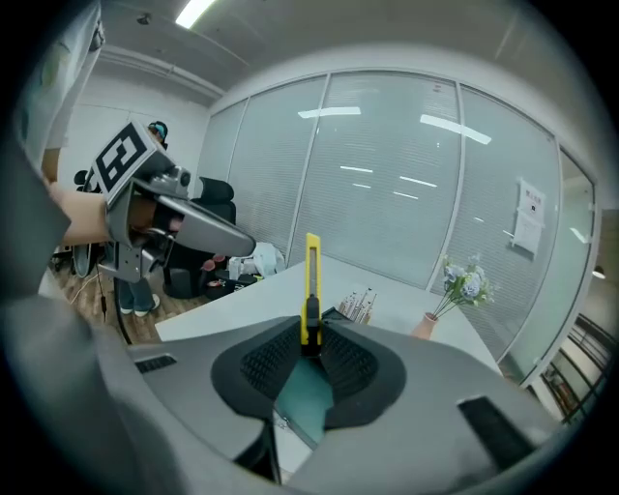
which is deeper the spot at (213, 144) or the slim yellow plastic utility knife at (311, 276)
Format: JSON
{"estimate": "spot at (213, 144)"}
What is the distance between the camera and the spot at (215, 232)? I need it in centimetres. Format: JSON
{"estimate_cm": 12.0}
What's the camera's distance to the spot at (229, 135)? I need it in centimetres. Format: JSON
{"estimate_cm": 154.9}
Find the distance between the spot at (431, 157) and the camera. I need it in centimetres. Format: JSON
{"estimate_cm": 70.0}
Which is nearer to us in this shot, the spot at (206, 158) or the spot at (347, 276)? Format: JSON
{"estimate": "spot at (347, 276)"}
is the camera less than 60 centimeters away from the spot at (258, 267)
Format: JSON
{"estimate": false}
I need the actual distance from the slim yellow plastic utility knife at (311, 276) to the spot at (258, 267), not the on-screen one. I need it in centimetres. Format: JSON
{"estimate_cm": 100.9}
